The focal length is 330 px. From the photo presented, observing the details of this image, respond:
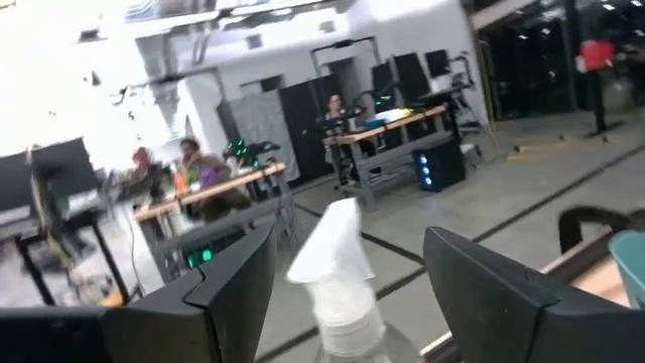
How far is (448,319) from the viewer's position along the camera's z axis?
90mm

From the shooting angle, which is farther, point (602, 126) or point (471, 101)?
point (471, 101)

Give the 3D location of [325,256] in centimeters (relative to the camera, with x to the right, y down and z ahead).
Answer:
(0.0, 3.4, 15.6)

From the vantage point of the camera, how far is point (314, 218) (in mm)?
3894

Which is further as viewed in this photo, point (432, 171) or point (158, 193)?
point (432, 171)

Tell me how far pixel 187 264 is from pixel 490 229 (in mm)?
2357

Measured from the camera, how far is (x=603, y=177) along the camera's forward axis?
8.576 feet

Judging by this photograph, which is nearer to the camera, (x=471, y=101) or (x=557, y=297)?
(x=557, y=297)

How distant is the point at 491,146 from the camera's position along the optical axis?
436.2 centimetres

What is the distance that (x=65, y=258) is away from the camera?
278.4cm

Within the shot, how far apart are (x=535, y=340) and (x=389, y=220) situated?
313.2 centimetres

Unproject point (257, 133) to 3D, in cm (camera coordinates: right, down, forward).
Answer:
(-100.4, -76.4, 489.0)

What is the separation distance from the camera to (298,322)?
2.096 metres

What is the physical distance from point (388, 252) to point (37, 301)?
3.220m

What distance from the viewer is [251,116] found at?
15.907 ft

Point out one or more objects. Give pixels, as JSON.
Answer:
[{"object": "clear spray bottle", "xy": [338, 277]}]

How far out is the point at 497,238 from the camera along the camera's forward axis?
223.6 cm

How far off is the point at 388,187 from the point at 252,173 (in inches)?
72.65
